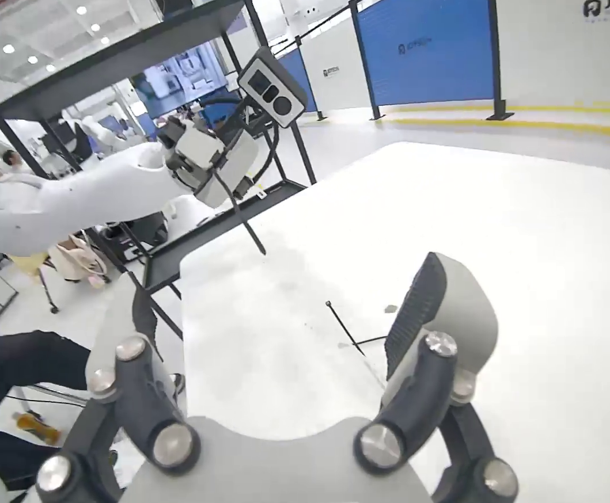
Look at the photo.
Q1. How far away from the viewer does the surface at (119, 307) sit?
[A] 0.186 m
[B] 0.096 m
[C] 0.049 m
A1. B

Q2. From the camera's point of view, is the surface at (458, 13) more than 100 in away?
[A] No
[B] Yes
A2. A

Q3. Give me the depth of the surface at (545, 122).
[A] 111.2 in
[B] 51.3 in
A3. B

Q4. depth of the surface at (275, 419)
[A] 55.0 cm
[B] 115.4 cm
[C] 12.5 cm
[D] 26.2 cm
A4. D

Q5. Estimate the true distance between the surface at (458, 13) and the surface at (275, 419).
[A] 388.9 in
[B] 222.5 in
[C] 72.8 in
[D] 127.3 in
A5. C

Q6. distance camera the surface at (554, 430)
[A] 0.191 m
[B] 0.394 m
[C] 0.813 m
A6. A

